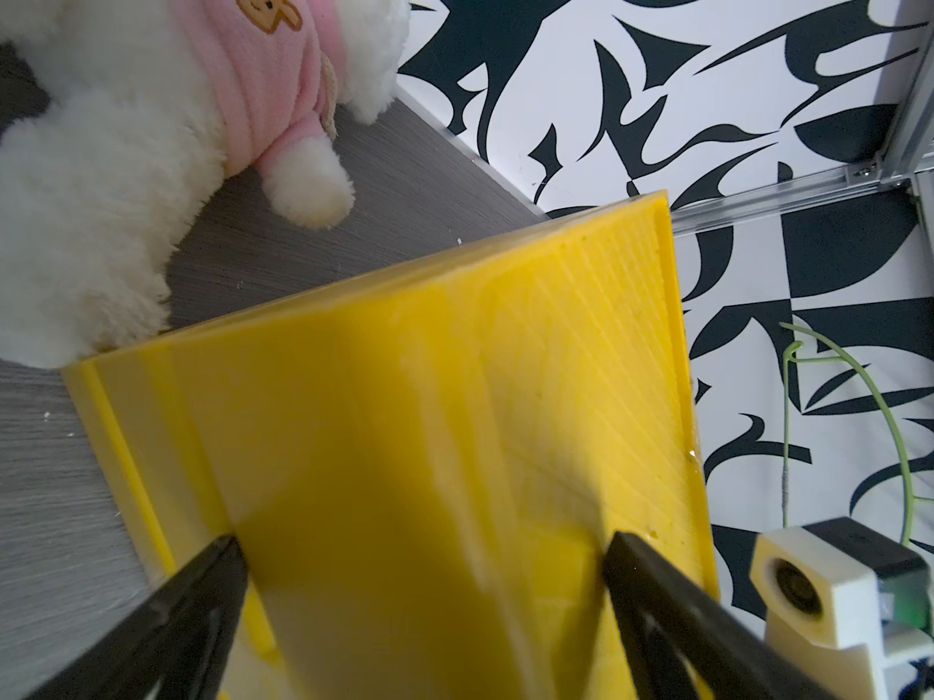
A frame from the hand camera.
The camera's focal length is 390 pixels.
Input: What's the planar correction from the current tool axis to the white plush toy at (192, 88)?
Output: To center the white plush toy at (192, 88) on the tool axis, the gripper moves 3.6 in to the left and 3.9 in up.
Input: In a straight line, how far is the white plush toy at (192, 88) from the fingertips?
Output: About 7.1 in from the white plush toy at (192, 88).
